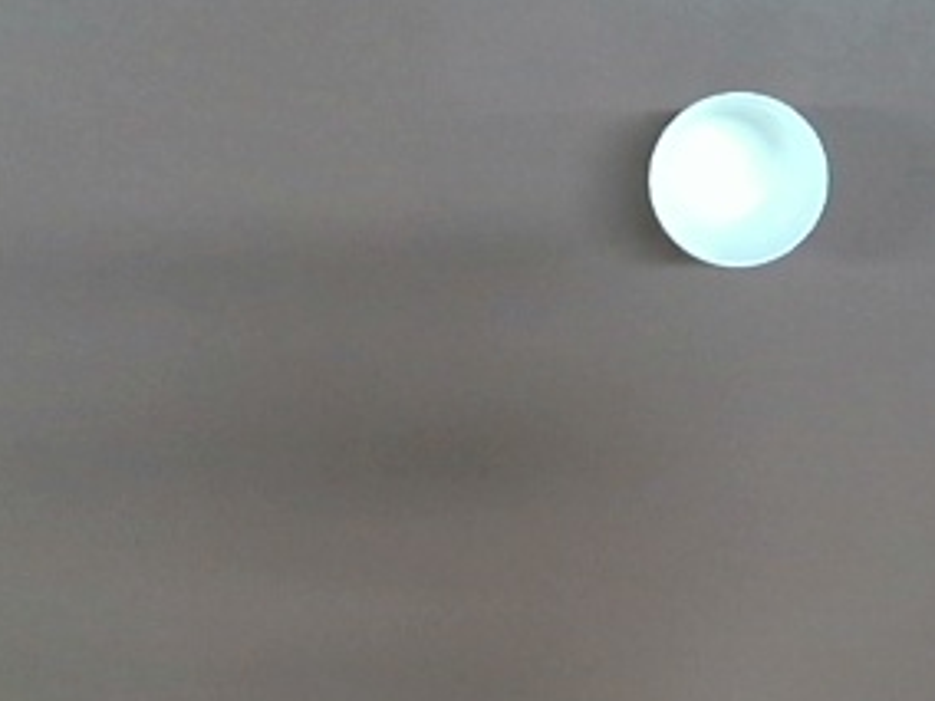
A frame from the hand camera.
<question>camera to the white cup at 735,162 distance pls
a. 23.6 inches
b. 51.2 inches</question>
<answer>a. 23.6 inches</answer>
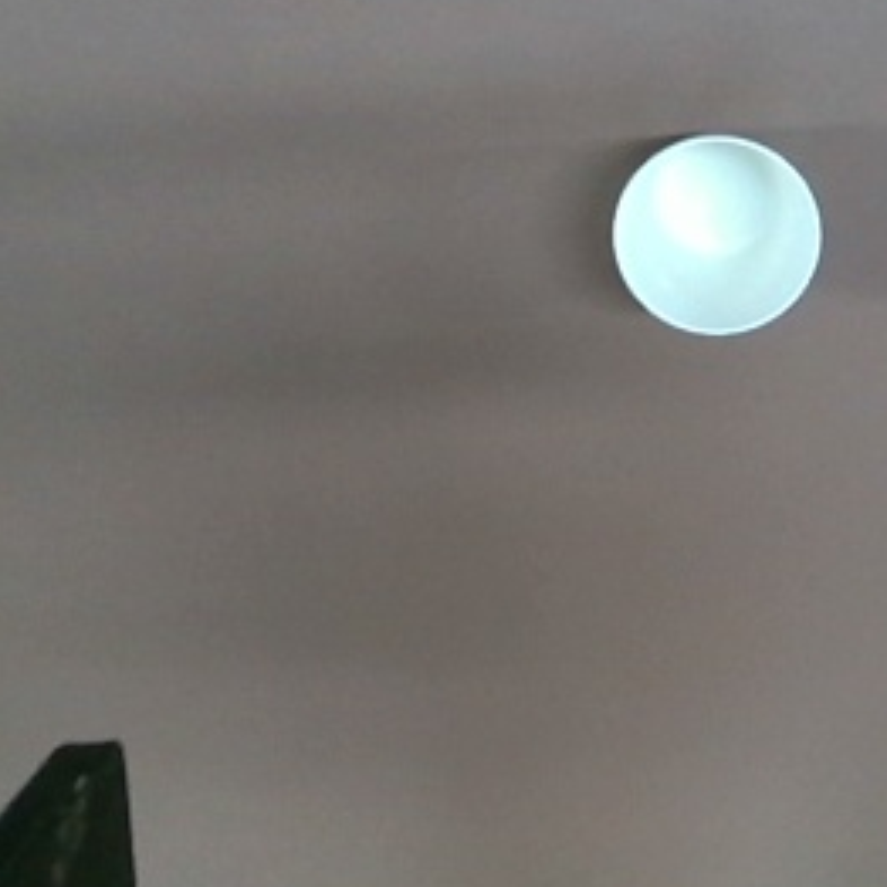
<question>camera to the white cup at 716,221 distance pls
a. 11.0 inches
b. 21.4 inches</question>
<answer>b. 21.4 inches</answer>
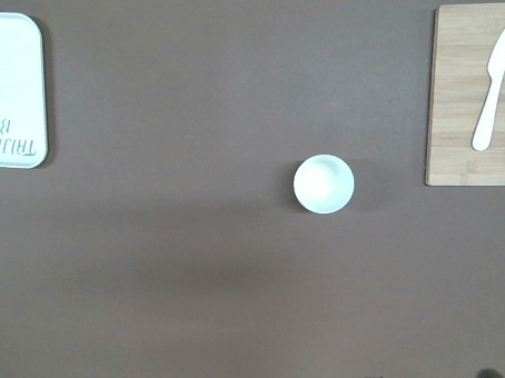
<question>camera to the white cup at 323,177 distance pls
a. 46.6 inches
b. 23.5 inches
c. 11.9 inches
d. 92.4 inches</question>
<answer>b. 23.5 inches</answer>
